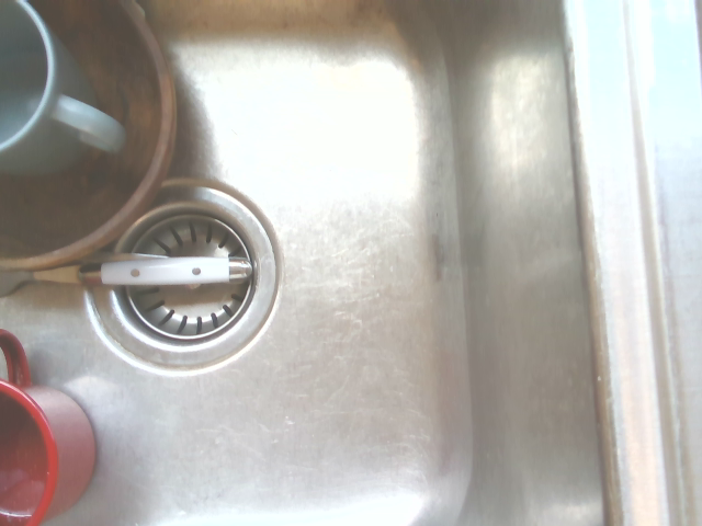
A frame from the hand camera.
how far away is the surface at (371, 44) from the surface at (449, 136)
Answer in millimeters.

83

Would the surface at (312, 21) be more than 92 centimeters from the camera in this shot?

no

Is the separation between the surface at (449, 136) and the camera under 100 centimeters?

yes

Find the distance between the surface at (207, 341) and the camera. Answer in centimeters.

43.7

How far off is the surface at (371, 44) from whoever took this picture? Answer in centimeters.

44.7

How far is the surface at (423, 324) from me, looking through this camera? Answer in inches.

17.1

